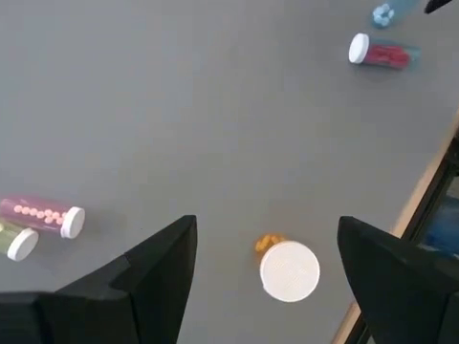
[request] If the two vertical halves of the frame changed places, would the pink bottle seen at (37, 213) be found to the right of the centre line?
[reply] yes
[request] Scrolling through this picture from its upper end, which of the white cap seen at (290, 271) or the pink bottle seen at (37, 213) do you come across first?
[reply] the pink bottle
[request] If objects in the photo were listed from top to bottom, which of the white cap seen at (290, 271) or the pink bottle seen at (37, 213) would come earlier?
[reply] the pink bottle
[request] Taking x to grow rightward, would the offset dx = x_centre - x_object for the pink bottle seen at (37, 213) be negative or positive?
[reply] positive
